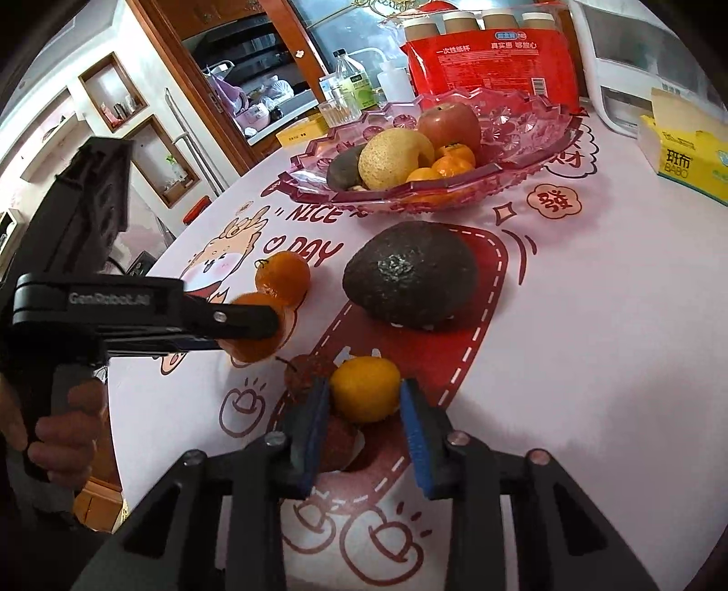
Q1. distance from the surface at (x=519, y=478) to the surface at (x=267, y=441)?
[A] 28 mm
[B] 47 mm
[C] 77 mm
A1. [C]

Q2. In the actual world, the surface at (x=379, y=168) is how far from the surface at (x=444, y=504)?
[A] 156 mm
[B] 224 mm
A2. [B]

Q3. Depth estimate for the surface at (x=156, y=217), please.
[A] 2320 mm
[B] 732 mm
[C] 1303 mm
A3. [C]

Q4. What depth would a depth sensor at the camera report for the surface at (x=519, y=478)?
[A] 27 mm
[B] 61 mm
[C] 92 mm
[D] 41 mm
A4. [B]

Q5. Compute the depth of the surface at (x=457, y=258) in camera coordinates.
[A] 956 mm
[B] 123 mm
[C] 243 mm
[D] 482 mm
A5. [B]

Q6. Measure how far the surface at (x=156, y=217) and the surface at (x=494, y=148) are from each other.
[A] 1843 mm
[B] 10836 mm
[C] 3326 mm
[D] 6003 mm
A6. [A]

Q7. Estimate depth: the surface at (x=267, y=441).
[A] 37 mm
[B] 76 mm
A7. [B]

